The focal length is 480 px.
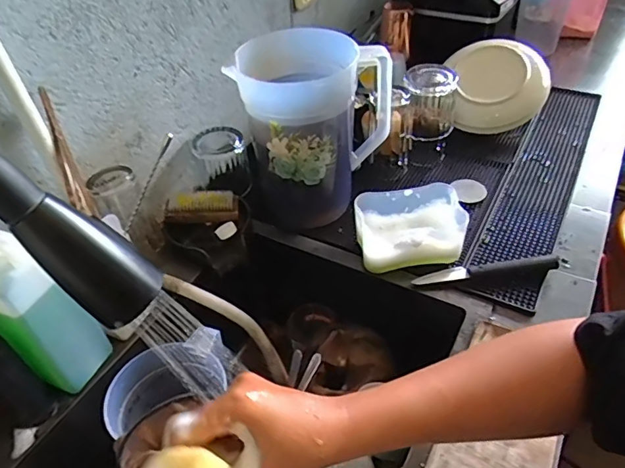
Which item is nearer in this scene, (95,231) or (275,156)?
(95,231)

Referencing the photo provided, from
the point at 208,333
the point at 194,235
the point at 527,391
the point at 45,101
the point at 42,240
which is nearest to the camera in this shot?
the point at 42,240

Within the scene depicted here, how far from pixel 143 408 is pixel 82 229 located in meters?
0.359

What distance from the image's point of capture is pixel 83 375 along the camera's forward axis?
546mm

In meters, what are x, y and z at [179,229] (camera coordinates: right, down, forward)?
(-0.193, -0.007, 0.705)

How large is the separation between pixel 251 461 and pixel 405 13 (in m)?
0.920

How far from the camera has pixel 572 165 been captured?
0.808 meters

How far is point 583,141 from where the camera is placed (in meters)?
0.866

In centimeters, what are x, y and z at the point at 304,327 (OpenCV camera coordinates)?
(-1.4, 15.9, 82.7)

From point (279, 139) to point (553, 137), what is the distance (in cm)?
54.1

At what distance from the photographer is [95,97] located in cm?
60.1

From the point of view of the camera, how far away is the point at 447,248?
0.644 meters

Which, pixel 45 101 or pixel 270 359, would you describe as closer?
pixel 45 101

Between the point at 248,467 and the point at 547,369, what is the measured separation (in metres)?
0.221

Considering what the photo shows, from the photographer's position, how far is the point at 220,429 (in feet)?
1.018

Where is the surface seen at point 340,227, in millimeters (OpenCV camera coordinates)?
(42, -9, 731)

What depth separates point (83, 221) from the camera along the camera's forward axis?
1.007 ft

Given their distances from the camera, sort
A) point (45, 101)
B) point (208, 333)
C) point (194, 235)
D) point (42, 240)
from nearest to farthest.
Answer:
1. point (42, 240)
2. point (45, 101)
3. point (208, 333)
4. point (194, 235)

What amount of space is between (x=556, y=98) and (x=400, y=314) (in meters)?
0.593

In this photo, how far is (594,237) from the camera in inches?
27.74

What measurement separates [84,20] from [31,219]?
0.372 metres

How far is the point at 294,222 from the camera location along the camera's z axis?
738mm

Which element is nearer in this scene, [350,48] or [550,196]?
[350,48]
